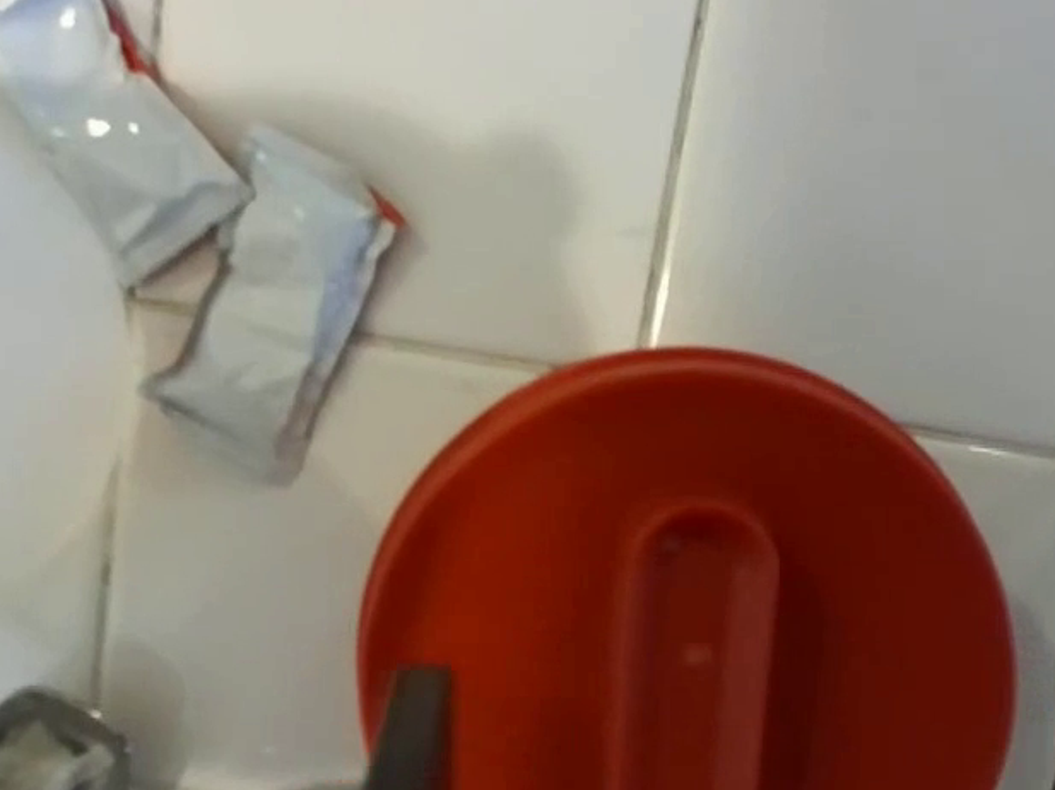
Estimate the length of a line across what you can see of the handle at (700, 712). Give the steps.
Actual span ≈ 2.6 cm
Opposite edges: (611, 704), (765, 718)
Span in pixels = √((765 − 611)² + (718 − 704)²) = 155 px
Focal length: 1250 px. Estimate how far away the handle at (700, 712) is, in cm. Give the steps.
Distance from the camera = focal length × actual span / span in pixels = 1250 × 2.6 / 155 = 21.0 cm
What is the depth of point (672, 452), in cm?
20.8
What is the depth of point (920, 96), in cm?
25.8
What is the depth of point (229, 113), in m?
0.27
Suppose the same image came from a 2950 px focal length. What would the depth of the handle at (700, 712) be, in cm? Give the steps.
Distance from the camera = focal length × actual span / span in pixels = 2950 × 2.6 / 155 = 49.5 cm
